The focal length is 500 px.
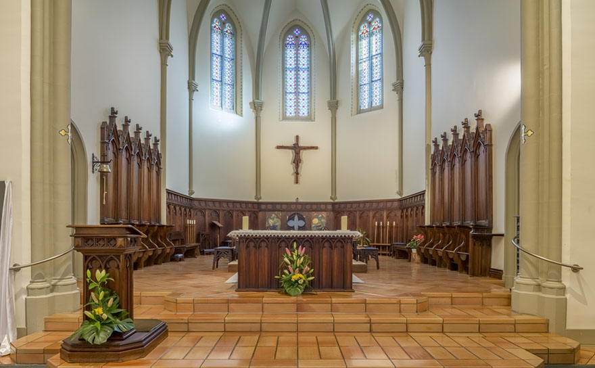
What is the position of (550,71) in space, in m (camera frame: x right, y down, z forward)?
(3.33, -1.48, 6.61)

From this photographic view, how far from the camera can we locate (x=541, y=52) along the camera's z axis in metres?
6.73

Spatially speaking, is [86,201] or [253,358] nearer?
[253,358]

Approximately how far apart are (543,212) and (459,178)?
419 cm

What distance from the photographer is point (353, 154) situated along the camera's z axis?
17.5 m

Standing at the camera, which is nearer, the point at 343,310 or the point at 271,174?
the point at 343,310

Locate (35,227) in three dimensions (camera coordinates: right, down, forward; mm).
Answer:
(-3344, 557, 6410)

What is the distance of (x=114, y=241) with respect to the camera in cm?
545

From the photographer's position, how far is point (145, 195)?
1142cm

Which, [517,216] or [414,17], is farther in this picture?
[414,17]

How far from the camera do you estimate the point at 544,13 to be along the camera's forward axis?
6684 mm

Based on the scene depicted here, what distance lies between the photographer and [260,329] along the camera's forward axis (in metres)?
6.34

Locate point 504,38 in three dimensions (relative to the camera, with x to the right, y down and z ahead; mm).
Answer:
(3611, -2539, 8750)

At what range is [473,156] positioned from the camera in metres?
10.0

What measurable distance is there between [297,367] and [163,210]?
8578 mm

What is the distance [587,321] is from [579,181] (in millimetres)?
1769

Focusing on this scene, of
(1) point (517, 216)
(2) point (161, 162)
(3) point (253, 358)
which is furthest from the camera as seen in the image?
(2) point (161, 162)

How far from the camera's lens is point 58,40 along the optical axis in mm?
6762

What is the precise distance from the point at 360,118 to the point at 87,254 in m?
13.1

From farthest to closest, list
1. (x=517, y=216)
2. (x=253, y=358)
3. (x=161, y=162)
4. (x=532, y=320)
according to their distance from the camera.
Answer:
(x=161, y=162) > (x=517, y=216) > (x=532, y=320) > (x=253, y=358)

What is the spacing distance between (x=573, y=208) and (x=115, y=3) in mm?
8994

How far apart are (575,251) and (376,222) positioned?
988 cm

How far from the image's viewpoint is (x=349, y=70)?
58.2 ft
